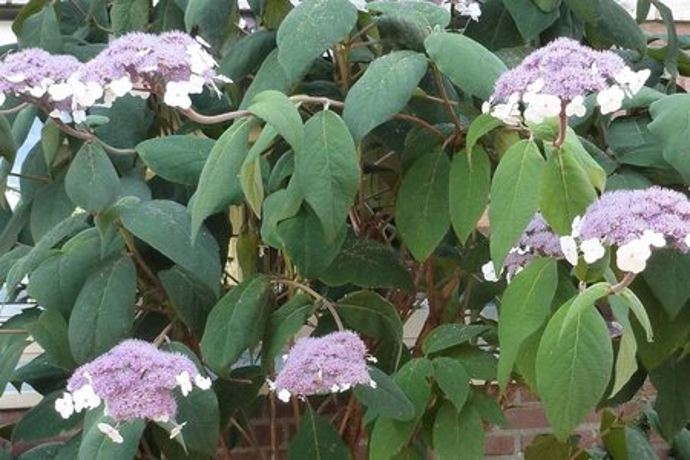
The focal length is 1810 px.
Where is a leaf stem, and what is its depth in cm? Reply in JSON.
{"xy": [315, 296], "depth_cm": 234.4}
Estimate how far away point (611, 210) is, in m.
1.808
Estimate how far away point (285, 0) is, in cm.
251.7
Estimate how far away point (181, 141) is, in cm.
236.2
